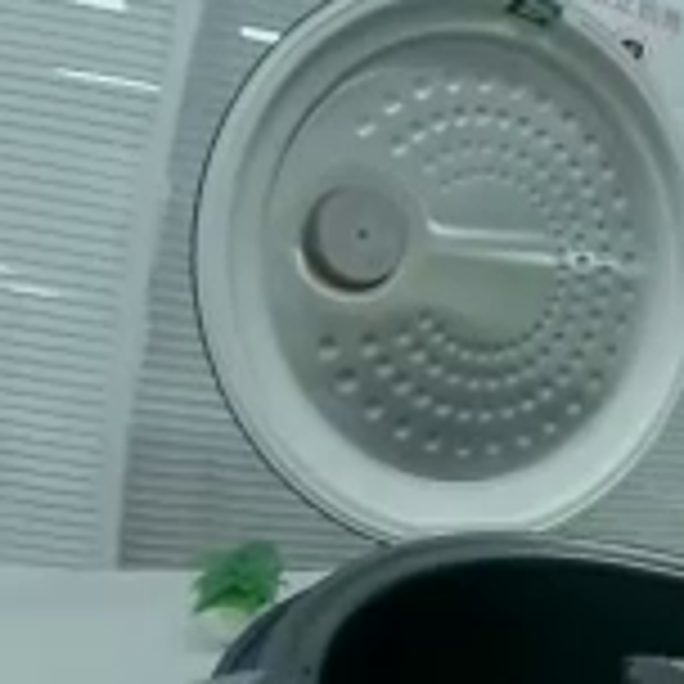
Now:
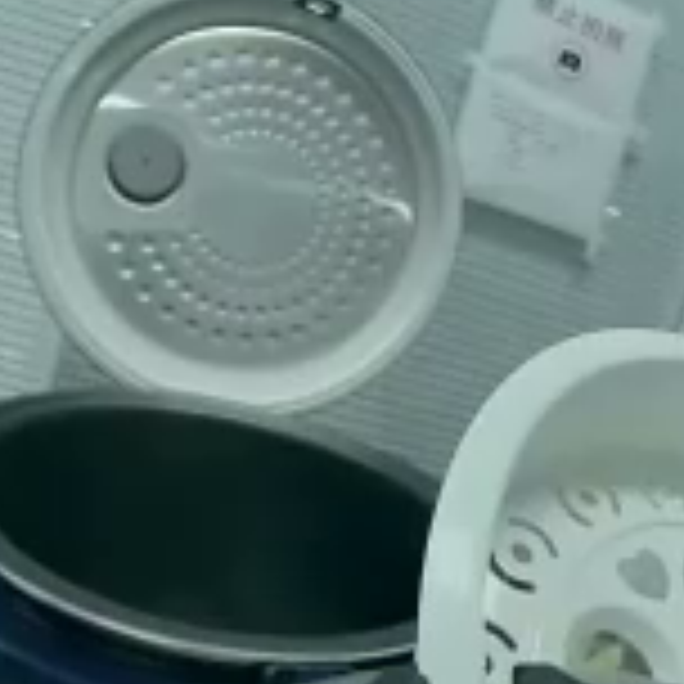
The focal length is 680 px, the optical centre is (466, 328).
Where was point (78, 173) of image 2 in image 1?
[270, 262]
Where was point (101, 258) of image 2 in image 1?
[312, 370]
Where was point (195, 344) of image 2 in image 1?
[439, 461]
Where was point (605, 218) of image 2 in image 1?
hidden
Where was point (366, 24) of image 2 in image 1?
[585, 32]
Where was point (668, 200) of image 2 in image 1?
out of view
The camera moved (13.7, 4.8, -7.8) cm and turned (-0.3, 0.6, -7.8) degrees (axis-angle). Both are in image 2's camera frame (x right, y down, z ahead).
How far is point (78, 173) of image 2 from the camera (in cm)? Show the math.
Same point in image 1: (270, 262)
Lens distortion: too large to triangulate
Depth by eye ≈ 34.2 cm
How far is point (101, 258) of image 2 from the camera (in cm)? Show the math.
Same point in image 1: (312, 370)
Lens distortion: too large to triangulate
Depth by eye ≈ 35.4 cm
